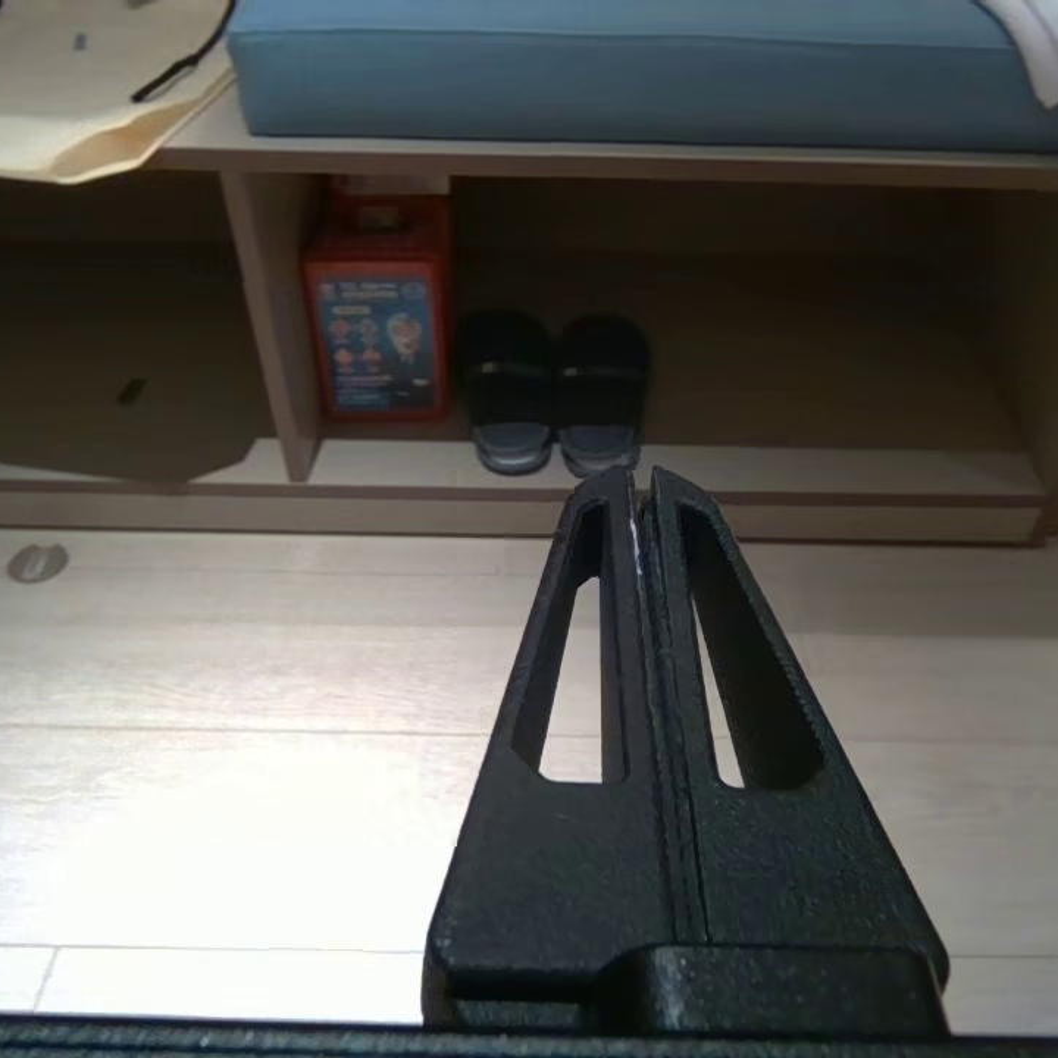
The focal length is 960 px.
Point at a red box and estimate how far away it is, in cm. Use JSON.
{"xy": [378, 259], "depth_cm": 93.8}
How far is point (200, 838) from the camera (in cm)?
78.6
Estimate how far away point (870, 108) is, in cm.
74.7
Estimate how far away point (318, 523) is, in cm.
102.1
